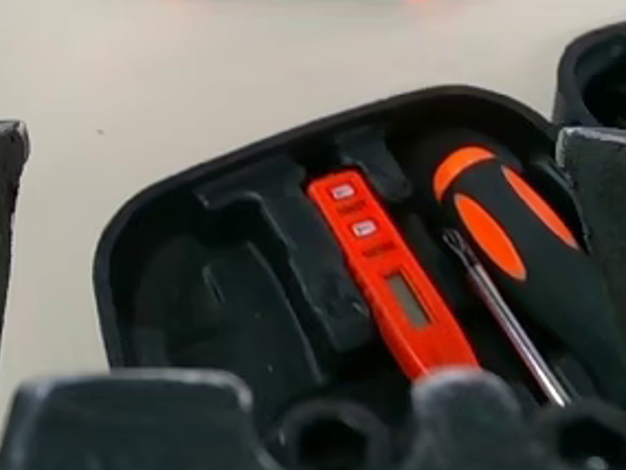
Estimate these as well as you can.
[request] What's the range from the camera to the surface at (422,9), in cm? Just the number.
[reply] 33
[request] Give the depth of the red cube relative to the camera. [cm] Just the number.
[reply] Not in this picture.
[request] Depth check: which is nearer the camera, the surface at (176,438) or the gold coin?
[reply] No gold coin in this image.
[request] What's the depth to the surface at (464,1), in cm? Just the number.
[reply] 33
[request] Point to a slim orange tester, then give the depth in cm.
[reply] (392,273), 24 centimeters
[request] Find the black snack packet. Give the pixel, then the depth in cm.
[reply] Not in the image.
